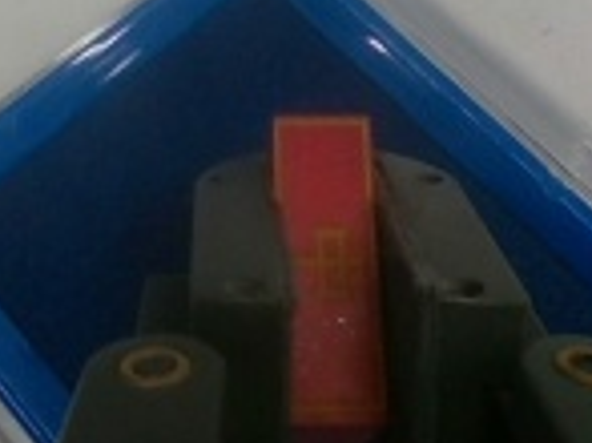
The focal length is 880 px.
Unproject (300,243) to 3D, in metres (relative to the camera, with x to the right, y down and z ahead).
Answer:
(0.000, 0.002, 0.095)

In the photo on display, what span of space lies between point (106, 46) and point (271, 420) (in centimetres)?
7.8

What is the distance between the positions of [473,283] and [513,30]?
3.71 inches

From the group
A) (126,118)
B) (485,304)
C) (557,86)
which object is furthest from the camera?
(557,86)

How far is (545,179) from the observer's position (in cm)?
13.3

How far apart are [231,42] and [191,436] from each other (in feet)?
0.289

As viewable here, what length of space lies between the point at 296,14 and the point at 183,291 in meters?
0.071

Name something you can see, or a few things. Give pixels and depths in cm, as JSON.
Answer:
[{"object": "small red card", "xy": [336, 283], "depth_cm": 9.3}, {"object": "box", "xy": [54, 227], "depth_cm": 12.8}]

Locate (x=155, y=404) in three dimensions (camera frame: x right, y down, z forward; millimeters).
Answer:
(-11, 14, 67)

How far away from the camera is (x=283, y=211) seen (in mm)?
96

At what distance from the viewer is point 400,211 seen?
0.091 m

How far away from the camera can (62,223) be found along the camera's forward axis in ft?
0.422

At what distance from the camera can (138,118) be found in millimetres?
135

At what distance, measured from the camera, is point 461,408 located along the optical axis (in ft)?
0.254

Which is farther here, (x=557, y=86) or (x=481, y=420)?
(x=557, y=86)

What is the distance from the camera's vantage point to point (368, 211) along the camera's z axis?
0.317ft

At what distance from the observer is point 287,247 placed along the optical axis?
8.7 cm

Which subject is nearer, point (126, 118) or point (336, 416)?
point (336, 416)
